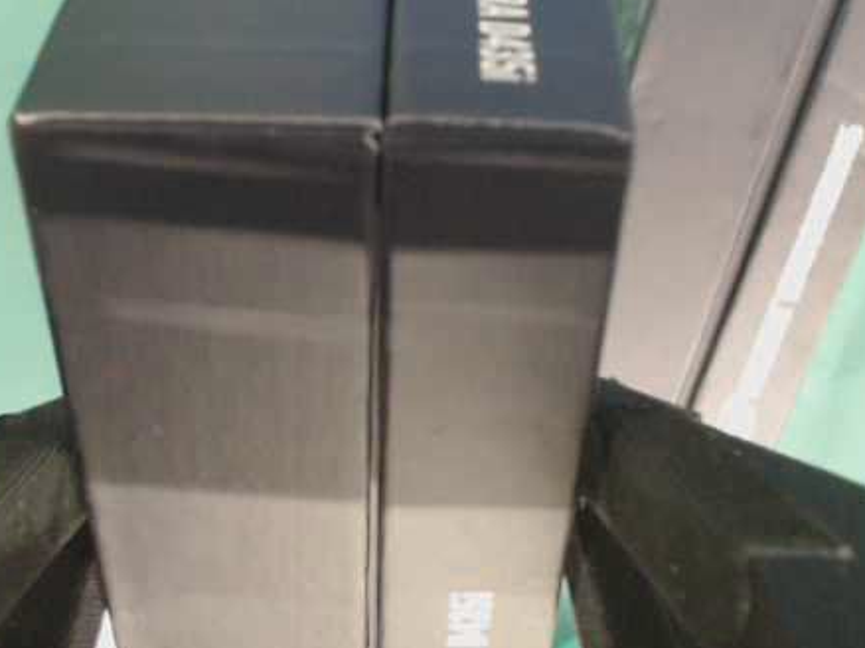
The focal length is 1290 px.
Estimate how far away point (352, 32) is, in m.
0.102
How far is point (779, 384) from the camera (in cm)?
27.2
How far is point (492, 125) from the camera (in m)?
0.092
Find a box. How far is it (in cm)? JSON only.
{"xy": [218, 111], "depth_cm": 9.3}
